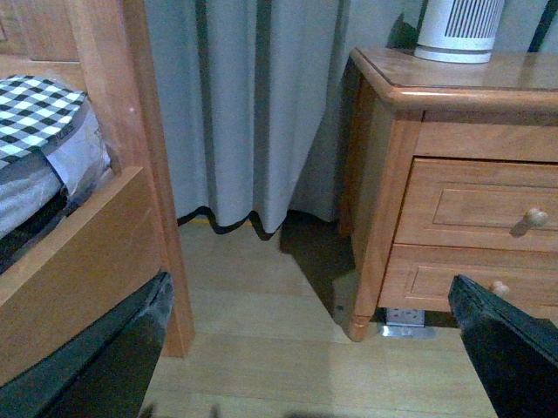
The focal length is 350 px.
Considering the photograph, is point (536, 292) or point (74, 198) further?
point (536, 292)

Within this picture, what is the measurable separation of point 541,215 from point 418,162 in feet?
0.659

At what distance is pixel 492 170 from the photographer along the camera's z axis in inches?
19.12

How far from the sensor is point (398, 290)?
0.632 m

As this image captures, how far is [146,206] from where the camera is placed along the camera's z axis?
46.8cm

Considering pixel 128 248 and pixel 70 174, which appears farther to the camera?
pixel 128 248

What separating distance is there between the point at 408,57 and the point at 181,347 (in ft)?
2.247

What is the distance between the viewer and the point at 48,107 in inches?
14.01

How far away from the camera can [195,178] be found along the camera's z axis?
36.82 inches

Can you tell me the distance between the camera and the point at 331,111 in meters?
0.847

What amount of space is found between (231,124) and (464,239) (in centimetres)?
54.1

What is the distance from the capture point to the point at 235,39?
715 mm

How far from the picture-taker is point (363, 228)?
62.6 cm

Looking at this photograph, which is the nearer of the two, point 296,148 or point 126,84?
point 126,84

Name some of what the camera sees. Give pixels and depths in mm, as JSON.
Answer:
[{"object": "drawer", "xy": [488, 219], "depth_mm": 522}]

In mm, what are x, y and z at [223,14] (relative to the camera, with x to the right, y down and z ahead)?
(-109, -395, 683)

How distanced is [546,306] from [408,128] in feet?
1.427

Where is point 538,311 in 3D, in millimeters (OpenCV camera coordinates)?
(465, 175, 618)
